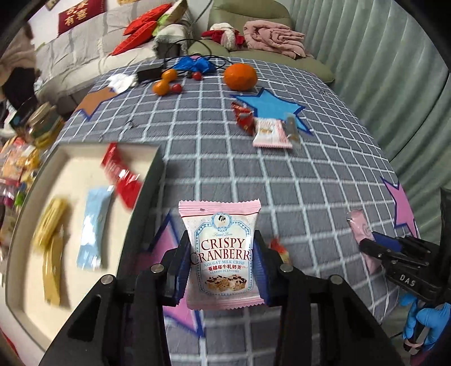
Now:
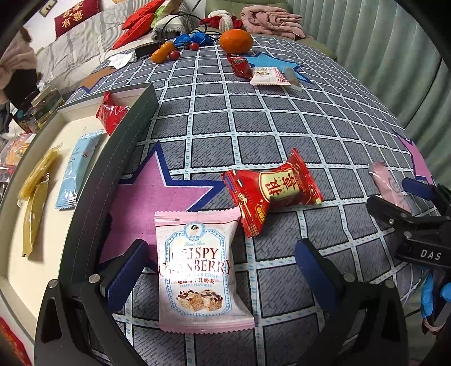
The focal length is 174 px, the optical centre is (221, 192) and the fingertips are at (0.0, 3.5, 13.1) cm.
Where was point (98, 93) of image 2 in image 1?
[103, 139]
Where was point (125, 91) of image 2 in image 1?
[132, 148]
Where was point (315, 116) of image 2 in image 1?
[309, 184]
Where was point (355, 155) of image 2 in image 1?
[338, 221]
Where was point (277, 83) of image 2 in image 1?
[279, 144]
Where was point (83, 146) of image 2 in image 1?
[96, 208]
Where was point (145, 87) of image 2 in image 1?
[152, 150]
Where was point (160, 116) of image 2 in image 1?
[168, 180]
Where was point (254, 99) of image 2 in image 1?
[256, 164]
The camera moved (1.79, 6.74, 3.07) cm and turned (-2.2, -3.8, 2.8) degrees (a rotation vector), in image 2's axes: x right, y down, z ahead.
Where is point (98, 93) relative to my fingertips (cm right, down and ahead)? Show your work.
In image 1: (103, 139)
Lens distortion: too large to triangulate
Depth by eye ≈ 16.4 cm
Right of the camera ≈ -17.0 cm
Down from the camera ≈ -13.6 cm
From the fingertips = (right, down, depth) - fingertips = (-17.0, -13.6, 16.4) - (0.0, 3.5, 13.1) = (-17.0, -17.1, 3.3) cm
If I closed now, would that point be between the fingertips? no
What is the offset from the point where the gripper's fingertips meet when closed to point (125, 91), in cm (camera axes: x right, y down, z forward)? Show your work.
In image 1: (132, 148)
Lens distortion: too large to triangulate
Depth by eye ≈ 16.7 cm
Right of the camera ≈ -12.2 cm
Down from the camera ≈ -12.7 cm
From the fingertips = (right, down, depth) - fingertips = (-12.2, -12.7, 16.7) - (0.0, 3.5, 13.1) = (-12.2, -16.2, 3.6) cm
If I closed now, would that point be between the fingertips? no
